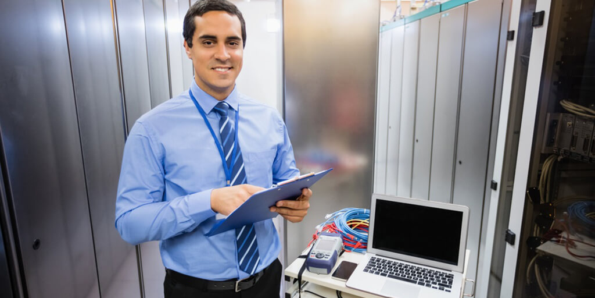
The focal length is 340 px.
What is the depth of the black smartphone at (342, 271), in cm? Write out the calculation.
Edge pixels: (331, 276), (357, 264)
True span across the line of sight: about 12.7 cm
Apparent span = sqrt((357 - 331)^2 + (276 - 264)^2) = 29 px
Distance = focal length * true span / apparent span = 340 * 12.7 / 29 = 148.9 cm
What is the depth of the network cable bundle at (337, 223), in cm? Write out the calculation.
Edge pixels: (312, 234), (368, 234)
True span across the line of sight: about 31.8 cm
Apparent span = 368 - 312 = 56 px
Distance = focal length * true span / apparent span = 340 * 31.8 / 56 = 193.1 cm
